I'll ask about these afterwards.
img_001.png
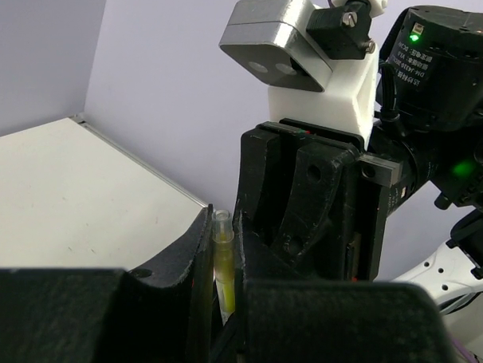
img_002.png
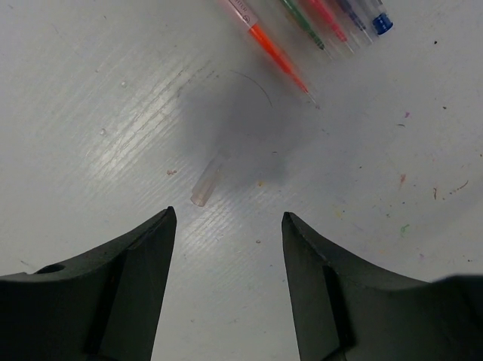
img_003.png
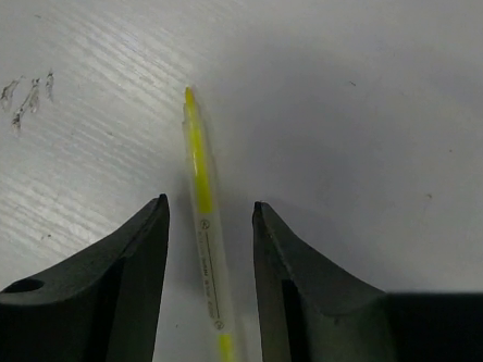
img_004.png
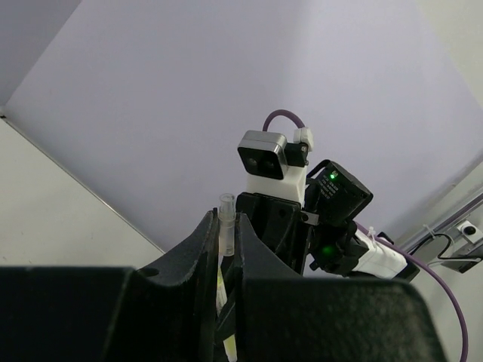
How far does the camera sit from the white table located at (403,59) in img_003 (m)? 0.158
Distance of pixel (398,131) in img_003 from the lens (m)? 0.163
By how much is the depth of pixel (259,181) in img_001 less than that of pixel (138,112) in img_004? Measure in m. 0.581
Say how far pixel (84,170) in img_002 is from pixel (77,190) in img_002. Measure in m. 0.016
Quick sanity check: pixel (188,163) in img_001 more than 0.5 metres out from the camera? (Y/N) Y
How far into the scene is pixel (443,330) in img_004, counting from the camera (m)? 1.007
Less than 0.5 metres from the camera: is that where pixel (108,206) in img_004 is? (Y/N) N
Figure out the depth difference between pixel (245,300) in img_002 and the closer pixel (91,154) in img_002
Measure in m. 0.049
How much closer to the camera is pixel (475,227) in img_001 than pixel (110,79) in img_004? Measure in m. 0.303
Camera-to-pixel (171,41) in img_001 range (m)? 0.686
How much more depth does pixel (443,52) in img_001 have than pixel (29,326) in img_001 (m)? 0.123
